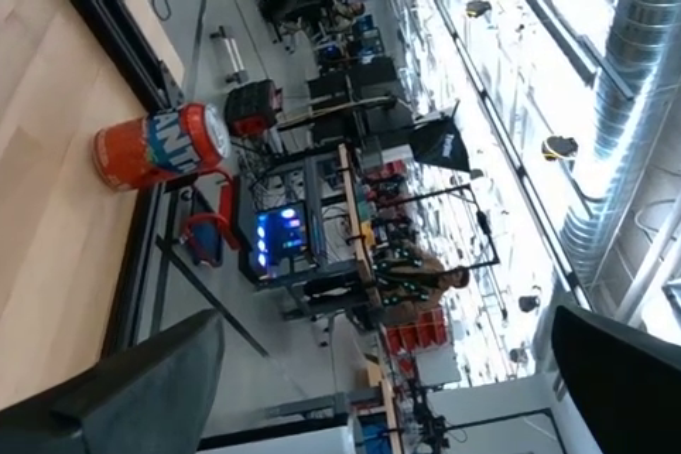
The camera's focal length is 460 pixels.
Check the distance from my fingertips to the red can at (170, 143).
Approximately 0.393 metres
